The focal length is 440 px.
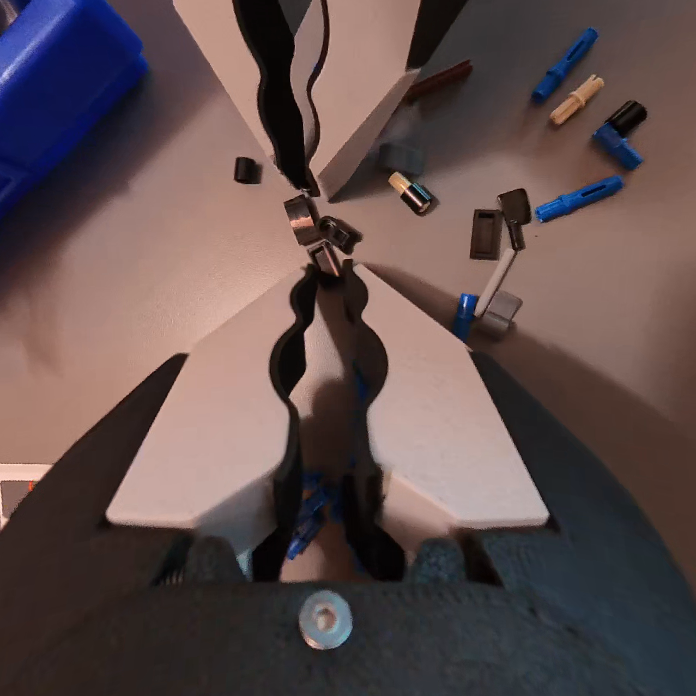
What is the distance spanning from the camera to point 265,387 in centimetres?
8.6

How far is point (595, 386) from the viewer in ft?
0.452

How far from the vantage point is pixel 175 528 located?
0.208 feet

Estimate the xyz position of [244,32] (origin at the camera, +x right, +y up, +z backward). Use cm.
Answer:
(-2.5, 7.4, -9.6)

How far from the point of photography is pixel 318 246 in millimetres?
152

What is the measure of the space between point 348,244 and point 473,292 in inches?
1.76

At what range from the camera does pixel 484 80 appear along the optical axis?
14.1cm

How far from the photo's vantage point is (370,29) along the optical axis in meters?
0.085

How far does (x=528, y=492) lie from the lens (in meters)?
0.070

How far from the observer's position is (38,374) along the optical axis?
0.182m

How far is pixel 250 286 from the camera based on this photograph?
0.527ft

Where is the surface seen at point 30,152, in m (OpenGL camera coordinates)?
(-0.112, 0.069, -0.143)

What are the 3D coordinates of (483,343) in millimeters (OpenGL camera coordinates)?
(43, 2, -144)

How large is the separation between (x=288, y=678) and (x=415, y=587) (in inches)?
0.66
